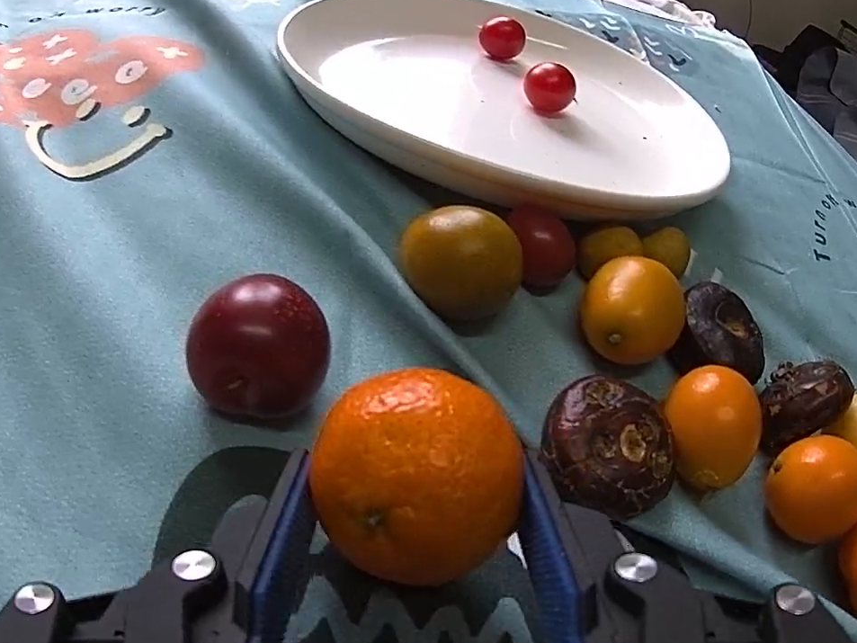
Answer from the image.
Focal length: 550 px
- I'm curious how wide the big orange at [415, 474] is. I need it in millimetres. Format: JSON
- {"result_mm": 42}
- the white plate vs the big orange at [415, 474], which is further away
Format: JSON
- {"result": "white plate"}
